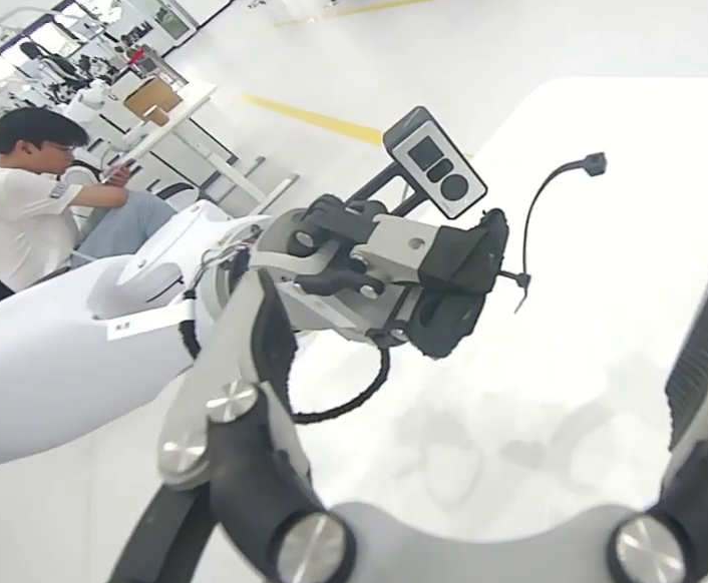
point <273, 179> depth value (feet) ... 10.4
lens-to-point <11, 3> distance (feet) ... 18.7
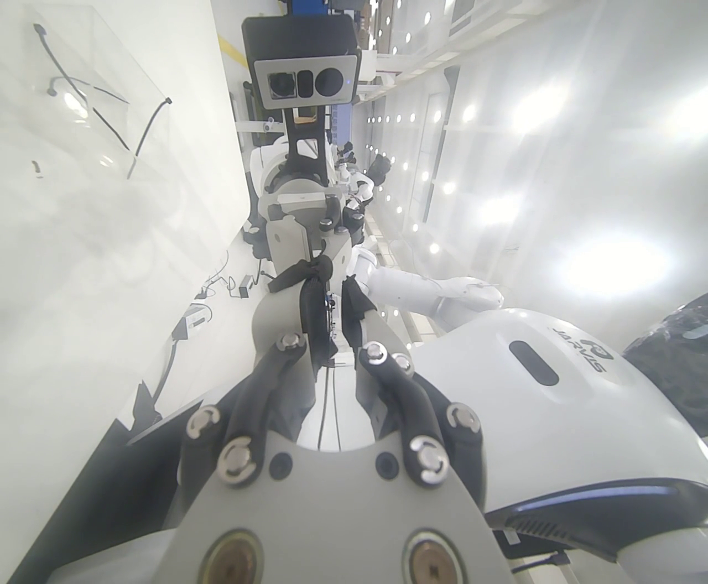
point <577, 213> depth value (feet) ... 11.4
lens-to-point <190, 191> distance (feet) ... 1.3
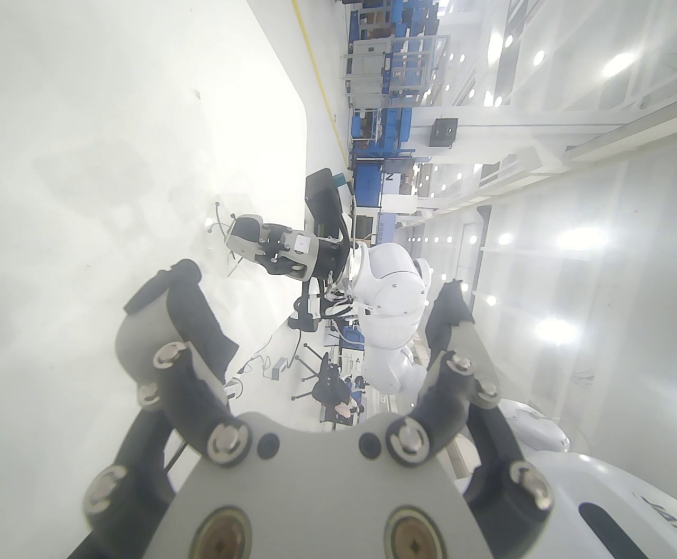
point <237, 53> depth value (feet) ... 1.1
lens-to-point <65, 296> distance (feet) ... 0.6
